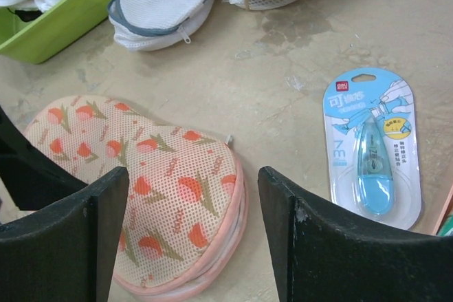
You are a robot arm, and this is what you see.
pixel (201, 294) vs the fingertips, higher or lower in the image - lower
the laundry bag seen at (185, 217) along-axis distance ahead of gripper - 3 centimeters
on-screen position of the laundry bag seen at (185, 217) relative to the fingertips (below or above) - below
